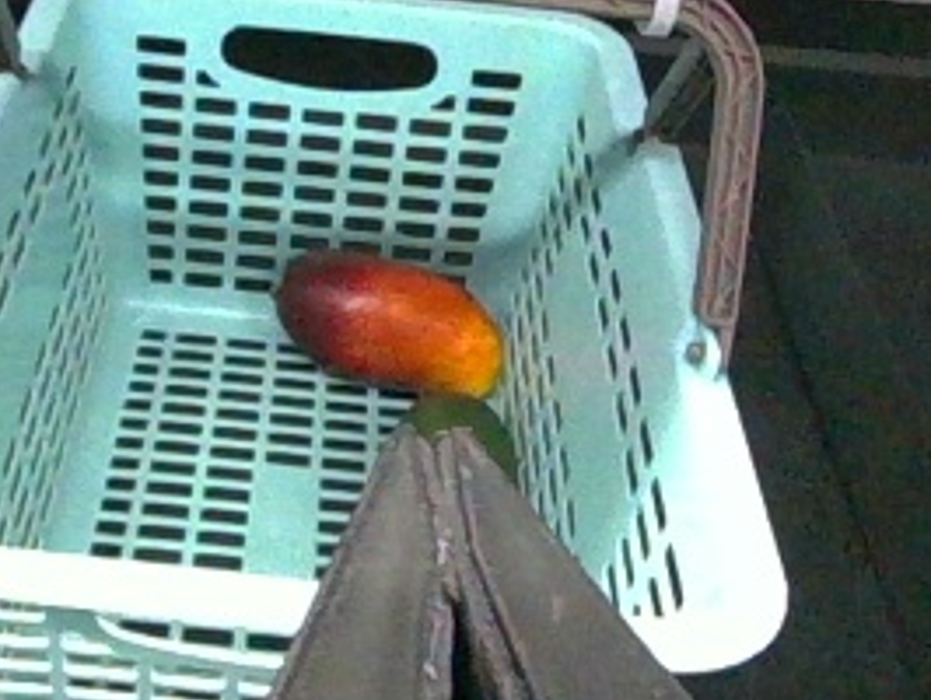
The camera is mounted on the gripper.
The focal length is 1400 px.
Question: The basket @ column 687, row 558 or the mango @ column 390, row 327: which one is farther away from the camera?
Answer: Probably the mango.

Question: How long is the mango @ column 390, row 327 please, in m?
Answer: close to 0.118 metres

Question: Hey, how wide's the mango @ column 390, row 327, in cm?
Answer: It measures about 6.4 centimetres.

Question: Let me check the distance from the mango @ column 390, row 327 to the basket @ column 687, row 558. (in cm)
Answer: Close to 27.6 centimetres.

